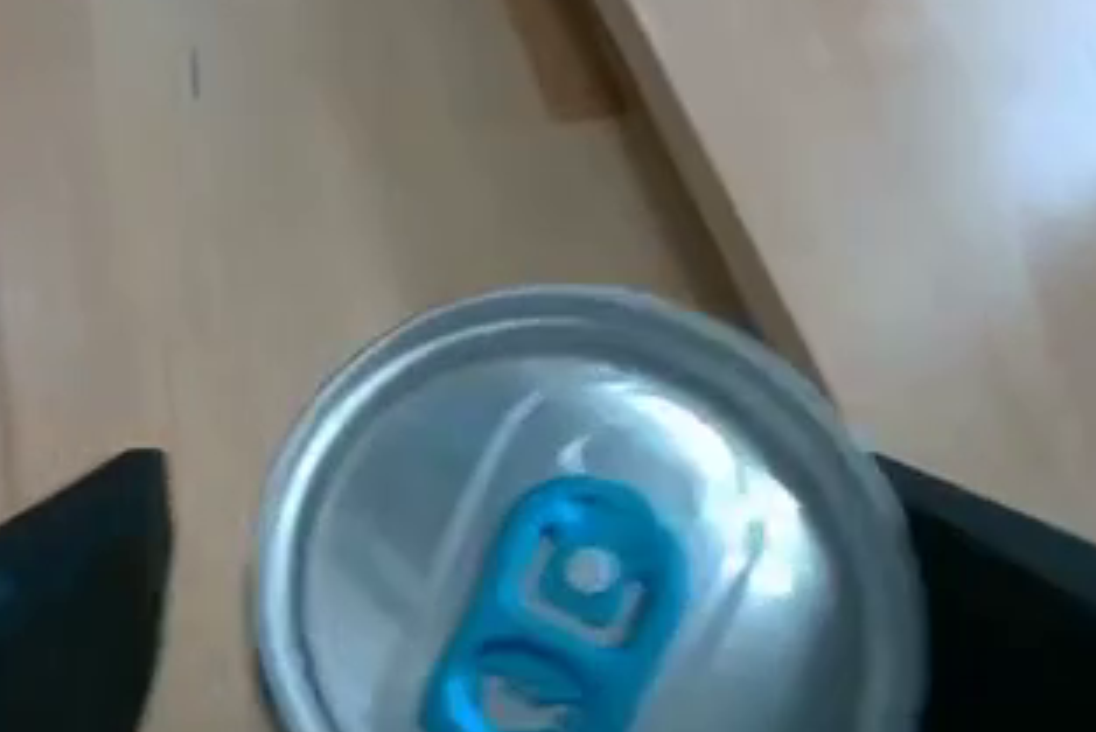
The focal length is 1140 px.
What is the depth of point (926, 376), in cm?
20.8
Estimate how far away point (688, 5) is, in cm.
25.8
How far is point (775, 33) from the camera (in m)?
0.255
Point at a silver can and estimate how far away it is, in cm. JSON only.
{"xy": [593, 618], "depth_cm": 8.8}
